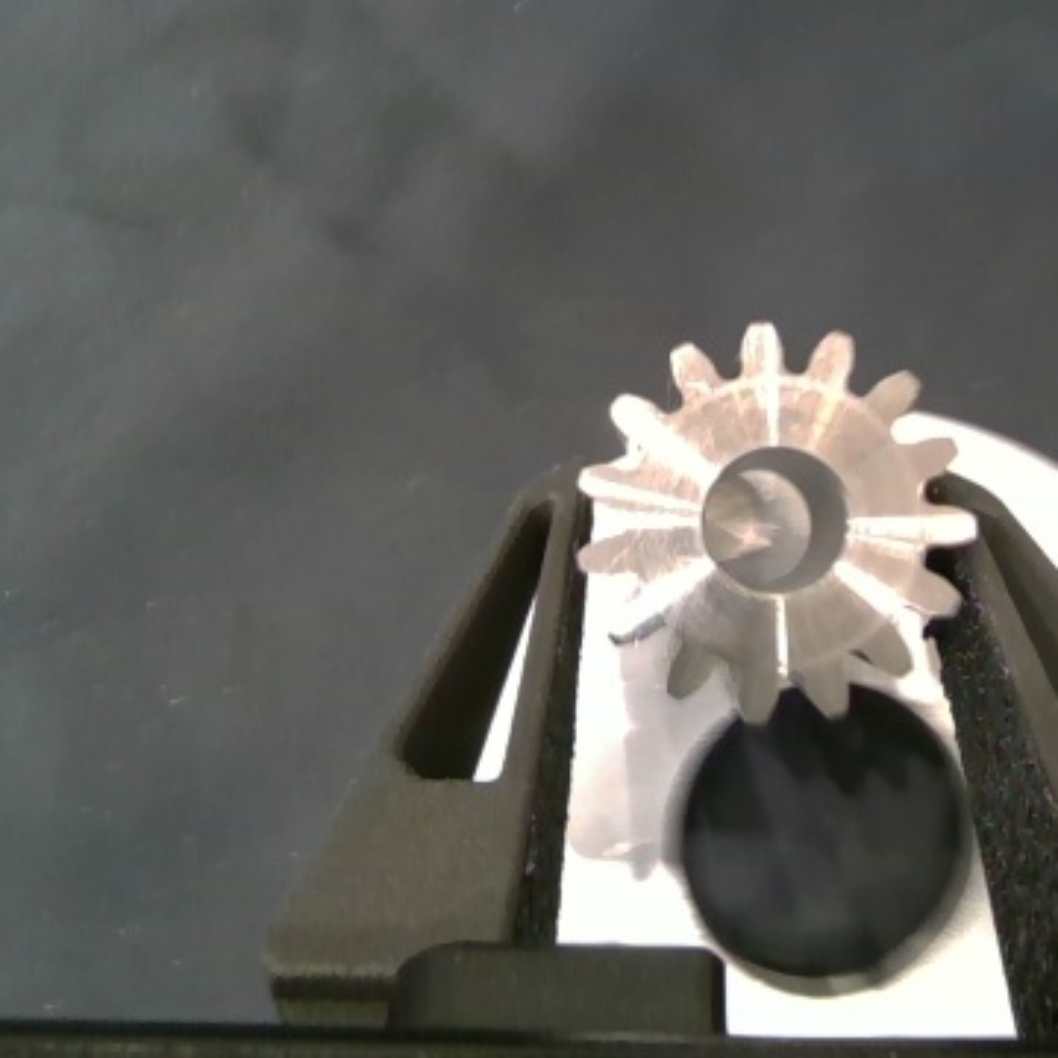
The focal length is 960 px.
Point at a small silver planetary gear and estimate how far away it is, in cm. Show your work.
Pixel: (762, 598)
Edge pixels: (673, 355), (849, 653)
Apparent span = √((849 − 673)² + (653 − 355)²) = 346 px
True span ≈ 3.8 cm
Distance from the camera = focal length × true span / apparent span = 960 × 3.8 / 346 = 10.5 cm
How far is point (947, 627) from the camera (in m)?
0.109
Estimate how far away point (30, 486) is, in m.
0.151
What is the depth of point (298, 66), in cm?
15.4
